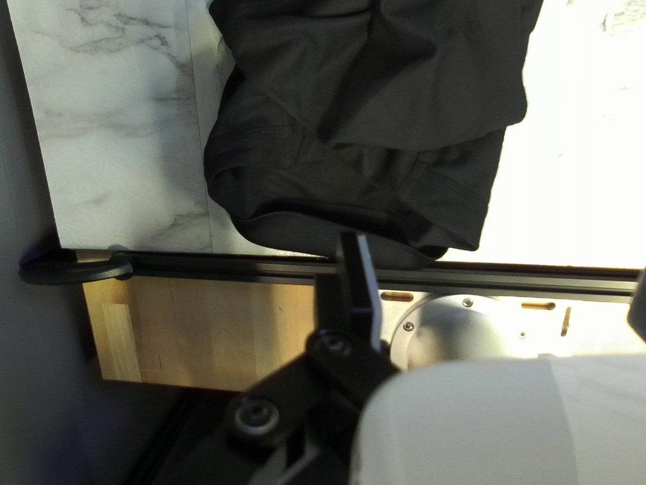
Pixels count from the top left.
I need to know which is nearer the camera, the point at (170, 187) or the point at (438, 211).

point at (438, 211)

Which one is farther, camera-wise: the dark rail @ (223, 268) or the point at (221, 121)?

dark rail @ (223, 268)

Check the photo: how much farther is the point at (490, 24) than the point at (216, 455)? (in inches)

10.2

